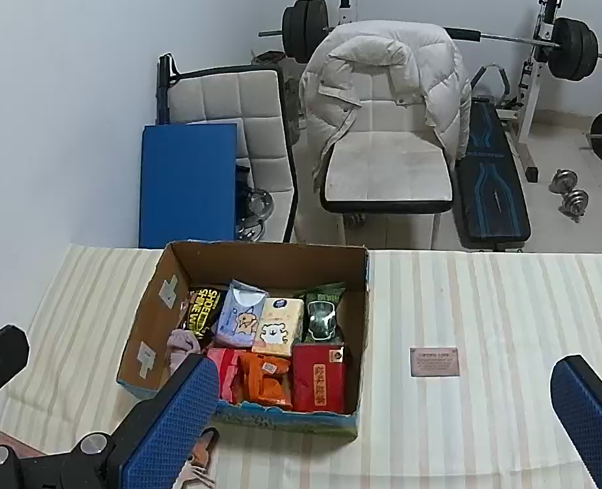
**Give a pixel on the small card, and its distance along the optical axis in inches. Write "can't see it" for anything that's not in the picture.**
x=436, y=362, 21.3 inches

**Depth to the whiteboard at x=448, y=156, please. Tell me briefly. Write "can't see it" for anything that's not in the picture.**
can't see it

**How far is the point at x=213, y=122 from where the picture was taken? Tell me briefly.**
About 45.9 inches from the camera.

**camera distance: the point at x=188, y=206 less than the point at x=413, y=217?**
Yes.

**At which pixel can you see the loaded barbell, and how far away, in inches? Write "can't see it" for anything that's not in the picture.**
x=572, y=50, 51.3 inches

